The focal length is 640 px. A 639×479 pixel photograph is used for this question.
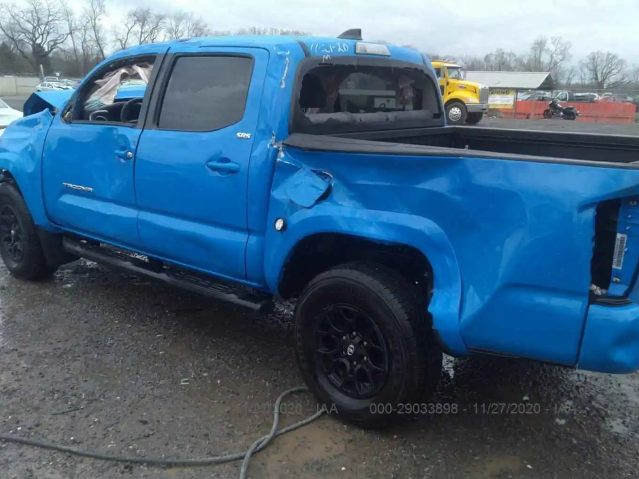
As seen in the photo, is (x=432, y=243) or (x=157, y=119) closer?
(x=432, y=243)

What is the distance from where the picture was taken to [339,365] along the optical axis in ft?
11.2

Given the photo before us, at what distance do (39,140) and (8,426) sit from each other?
2.53 meters

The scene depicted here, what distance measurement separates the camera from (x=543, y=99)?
39723 millimetres

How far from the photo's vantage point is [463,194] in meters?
2.77

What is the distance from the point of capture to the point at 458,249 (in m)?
2.83

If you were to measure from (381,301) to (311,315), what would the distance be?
49cm

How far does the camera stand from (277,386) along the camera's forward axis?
389cm

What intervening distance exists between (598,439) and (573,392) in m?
0.52

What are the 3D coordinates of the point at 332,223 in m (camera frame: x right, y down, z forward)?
(0.07, -0.08, 3.23)

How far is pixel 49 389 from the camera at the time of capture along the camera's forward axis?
3864mm

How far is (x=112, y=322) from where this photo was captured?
4854 millimetres

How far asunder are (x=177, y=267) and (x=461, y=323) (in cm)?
232

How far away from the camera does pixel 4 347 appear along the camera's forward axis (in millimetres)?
4449

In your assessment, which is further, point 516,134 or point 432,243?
point 516,134

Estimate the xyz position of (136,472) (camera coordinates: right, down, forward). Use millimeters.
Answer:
(-859, 1098, 3090)

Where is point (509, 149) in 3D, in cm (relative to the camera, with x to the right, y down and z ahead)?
(136, -65, 452)

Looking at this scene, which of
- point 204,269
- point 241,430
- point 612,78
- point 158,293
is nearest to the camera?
point 241,430

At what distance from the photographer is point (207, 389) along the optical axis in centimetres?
385

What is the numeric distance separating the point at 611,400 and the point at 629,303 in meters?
1.40

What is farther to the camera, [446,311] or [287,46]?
[287,46]

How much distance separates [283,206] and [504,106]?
1441 inches

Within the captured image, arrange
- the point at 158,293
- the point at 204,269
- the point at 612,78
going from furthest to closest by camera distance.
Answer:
the point at 612,78
the point at 158,293
the point at 204,269
